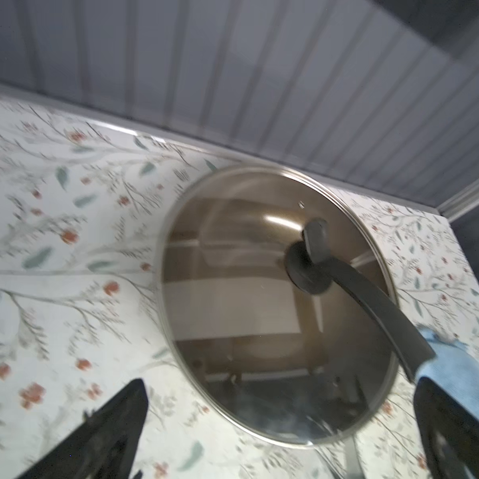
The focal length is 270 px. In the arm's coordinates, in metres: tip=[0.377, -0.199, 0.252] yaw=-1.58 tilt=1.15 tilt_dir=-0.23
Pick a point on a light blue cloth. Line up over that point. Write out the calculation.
Light blue cloth: at (453, 370)
Where the gripper would land: (174, 425)
Gap right in the image ≈ 0.388 m
Gap up in the image ≈ 0.072 m
Image right, in the arm's axes = (cos(yaw), sin(yaw)) = (cos(-1.58), sin(-1.58)) = (-0.009, -1.000)
Image up, in the arm's axes = (-sin(yaw), cos(yaw)) = (1.000, -0.009)
Move = gap right × image right + gap up × image up = 0.388 × (-0.009, -1.000) + 0.072 × (1.000, -0.009) = (0.069, -0.389) m
New position = tip + move = (0.377, -0.199) + (0.069, -0.389) = (0.446, -0.588) m
Distance to move = √(0.069² + (-0.389)²) = 0.395 m
Already lined up (within 0.02 m)? 0.395 ≥ 0.02, so no
